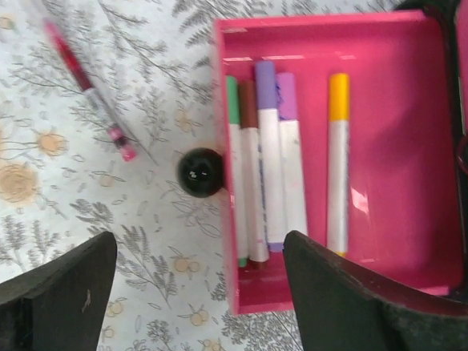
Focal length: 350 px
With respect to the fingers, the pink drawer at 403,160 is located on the right.
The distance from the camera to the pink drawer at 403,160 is 23.7 cm.
